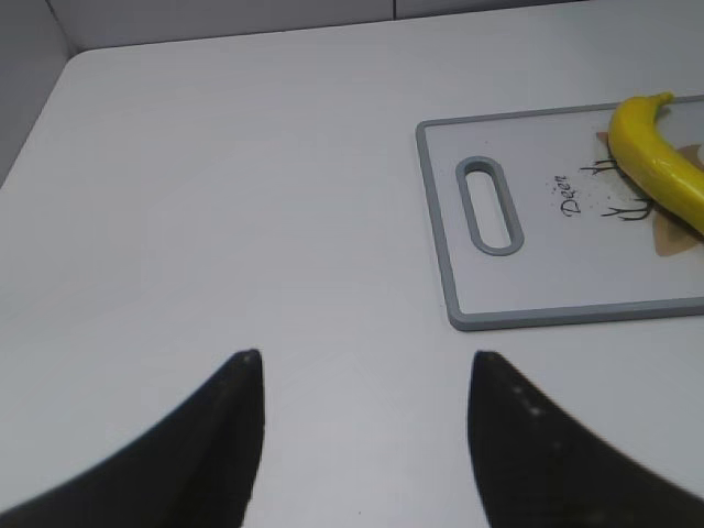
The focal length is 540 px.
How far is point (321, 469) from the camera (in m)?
0.32
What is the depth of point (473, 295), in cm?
38.7
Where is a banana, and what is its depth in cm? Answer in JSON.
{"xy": [661, 171], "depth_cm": 40.7}
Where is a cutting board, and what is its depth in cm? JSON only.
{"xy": [590, 252], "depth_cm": 40.4}
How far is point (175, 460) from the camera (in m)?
0.08
